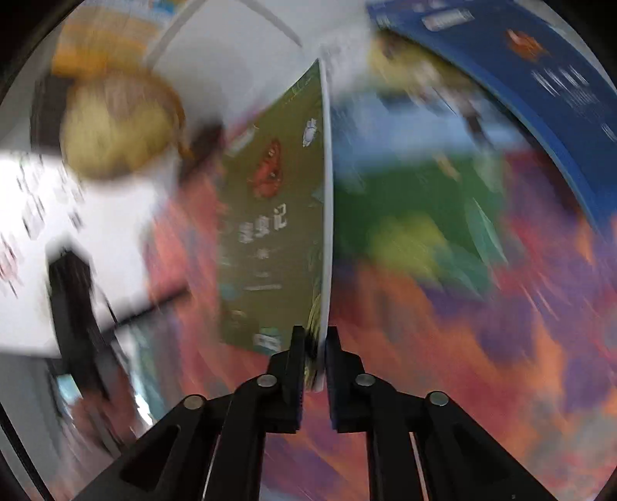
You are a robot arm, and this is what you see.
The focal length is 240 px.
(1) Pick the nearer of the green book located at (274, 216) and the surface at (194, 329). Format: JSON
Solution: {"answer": "green book located at (274, 216)"}
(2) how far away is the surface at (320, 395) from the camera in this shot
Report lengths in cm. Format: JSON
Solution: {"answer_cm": 15.8}
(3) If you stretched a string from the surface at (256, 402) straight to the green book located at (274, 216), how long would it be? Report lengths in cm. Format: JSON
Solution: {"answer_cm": 13.9}
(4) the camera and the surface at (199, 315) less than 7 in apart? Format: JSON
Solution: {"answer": false}
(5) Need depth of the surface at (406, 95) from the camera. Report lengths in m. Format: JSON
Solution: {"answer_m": 0.121}
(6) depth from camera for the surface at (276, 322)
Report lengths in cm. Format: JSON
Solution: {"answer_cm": 17.4}
